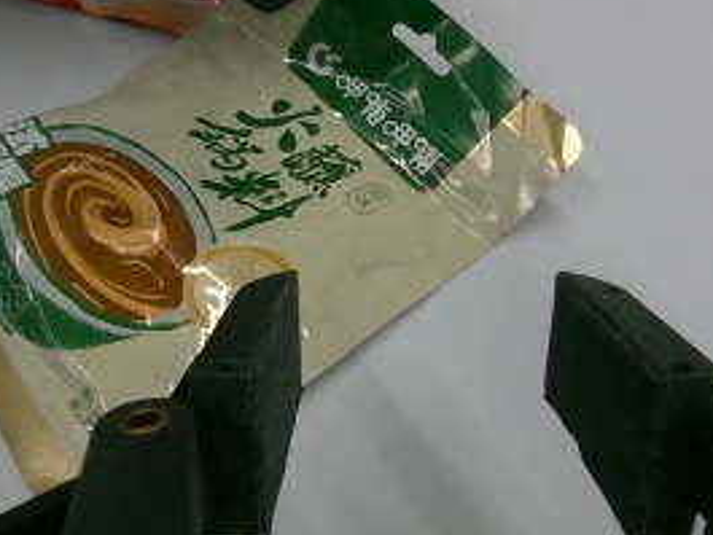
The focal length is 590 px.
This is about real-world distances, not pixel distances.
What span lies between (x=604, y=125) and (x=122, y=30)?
0.185 meters

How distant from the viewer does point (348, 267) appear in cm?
16.5

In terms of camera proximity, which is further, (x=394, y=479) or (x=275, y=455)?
(x=394, y=479)

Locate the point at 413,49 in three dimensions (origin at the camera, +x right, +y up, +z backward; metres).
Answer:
(0.020, 0.075, -0.201)

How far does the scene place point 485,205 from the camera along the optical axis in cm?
18.7

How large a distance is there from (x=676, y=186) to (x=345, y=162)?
12.3 centimetres

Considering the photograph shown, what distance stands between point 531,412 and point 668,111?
0.155 meters

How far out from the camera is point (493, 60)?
0.652ft

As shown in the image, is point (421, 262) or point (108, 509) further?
point (421, 262)

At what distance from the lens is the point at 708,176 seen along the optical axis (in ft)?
0.710

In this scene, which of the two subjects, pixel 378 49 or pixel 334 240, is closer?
pixel 334 240

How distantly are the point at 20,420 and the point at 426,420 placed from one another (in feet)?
0.313

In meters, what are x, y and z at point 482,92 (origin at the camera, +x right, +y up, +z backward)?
(0.043, 0.059, -0.196)

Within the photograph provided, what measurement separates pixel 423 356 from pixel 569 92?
13.9 cm

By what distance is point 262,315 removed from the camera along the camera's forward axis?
8.7 centimetres

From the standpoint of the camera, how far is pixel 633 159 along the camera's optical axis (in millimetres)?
216

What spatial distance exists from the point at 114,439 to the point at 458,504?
3.77 inches

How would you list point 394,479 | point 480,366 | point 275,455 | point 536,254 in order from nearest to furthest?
point 275,455 < point 394,479 < point 480,366 < point 536,254

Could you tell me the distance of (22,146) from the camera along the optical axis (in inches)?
6.30

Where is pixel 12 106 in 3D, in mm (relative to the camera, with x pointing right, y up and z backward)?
(-110, 52, -190)

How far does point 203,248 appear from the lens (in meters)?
0.153

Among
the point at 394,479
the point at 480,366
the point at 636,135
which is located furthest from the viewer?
the point at 636,135

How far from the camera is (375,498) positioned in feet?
0.444
